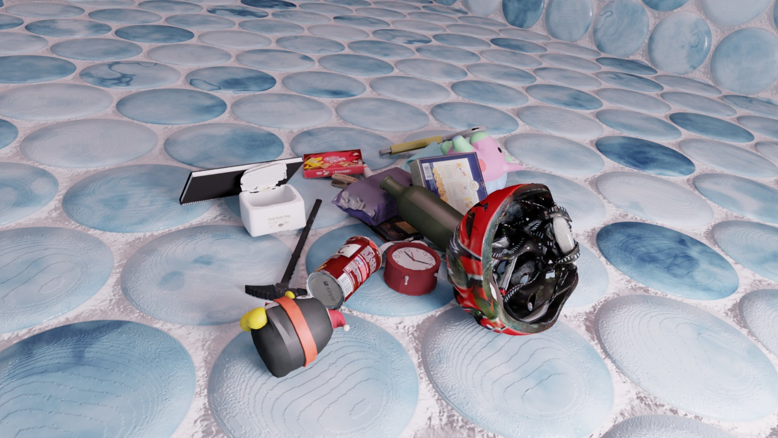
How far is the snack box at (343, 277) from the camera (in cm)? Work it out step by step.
Opposite edges: (373, 241), (316, 298)
Actual size across the view ≈ 12.8 cm
Size in the image = √((373 - 316)² + (298 - 241)²) = 81 px
Focal length ≈ 560 px
Distance = focal length × actual size / size in the image = 560 × 12.8 / 81 = 88.5 cm
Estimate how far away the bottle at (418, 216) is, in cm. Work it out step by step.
Opposite edges: (381, 181), (453, 234)
Actual size across the view ≈ 16.0 cm
Size in the image = √((453 - 381)² + (234 - 181)²) = 89 px
Distance = focal length × actual size / size in the image = 560 × 16.0 / 89 = 100.7 cm
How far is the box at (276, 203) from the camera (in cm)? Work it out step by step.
Opposite edges: (265, 163), (276, 232)
Actual size across the view ≈ 12.6 cm
Size in the image = √((276 - 265)² + (232 - 163)²) = 70 px
Distance = focal length × actual size / size in the image = 560 × 12.6 / 70 = 100.8 cm
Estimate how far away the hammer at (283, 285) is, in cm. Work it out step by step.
Opposite edges: (321, 201), (246, 293)
Actual size across the view ≈ 21.1 cm
Size in the image = √((321 - 246)² + (293 - 201)²) = 119 px
Distance = focal length × actual size / size in the image = 560 × 21.1 / 119 = 99.3 cm
